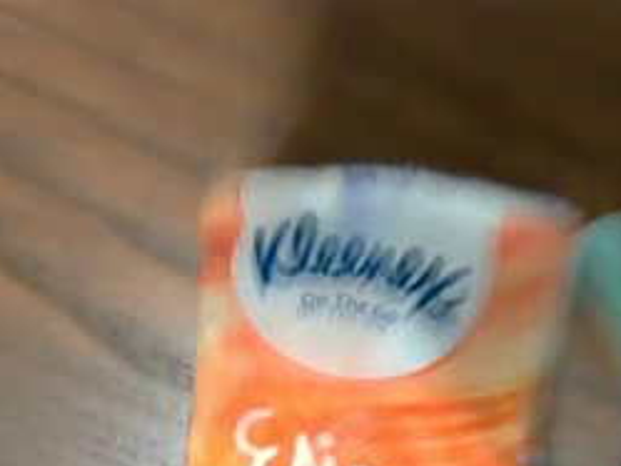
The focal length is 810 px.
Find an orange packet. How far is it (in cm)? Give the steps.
Pixel: (382, 270)
Edge pixels: (196, 397), (526, 448)
Size in pixels = √((526 - 196)² + (448 - 397)²) = 334 px
Actual size ≈ 4.6 cm
Distance = focal length × actual size / size in pixels = 810 × 4.6 / 334 = 11.2 cm
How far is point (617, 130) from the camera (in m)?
0.129
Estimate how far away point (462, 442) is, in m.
0.107
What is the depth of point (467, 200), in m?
0.105
